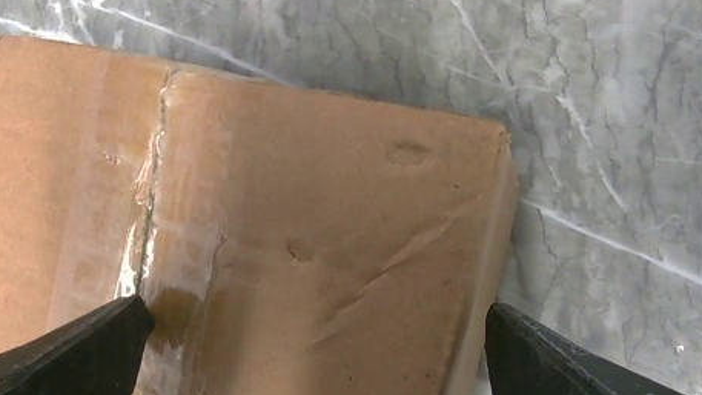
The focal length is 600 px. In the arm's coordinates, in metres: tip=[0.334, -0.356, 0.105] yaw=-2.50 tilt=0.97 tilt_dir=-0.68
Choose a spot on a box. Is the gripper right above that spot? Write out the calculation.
Box: at (311, 240)
Where the gripper would land: (313, 316)
Gap right in the picture ~ 0.006 m
Gap up in the picture ~ 0.018 m
Picture right, in the arm's axes = (cos(yaw), sin(yaw)) = (cos(-2.50), sin(-2.50)) = (-0.801, -0.598)
Picture up, in the arm's axes = (-sin(yaw), cos(yaw)) = (0.598, -0.801)
Move = gap right * picture right + gap up * picture up = 0.006 * (-0.801, -0.598) + 0.018 * (0.598, -0.801) = (0.006, -0.018) m
New position = tip + move = (0.334, -0.356) + (0.006, -0.018) = (0.340, -0.374) m
Distance to move = sqrt(0.006**2 + (-0.018)**2) = 0.019 m
Lined up (within 0.02 m)? 0.019 < 0.02, so yes
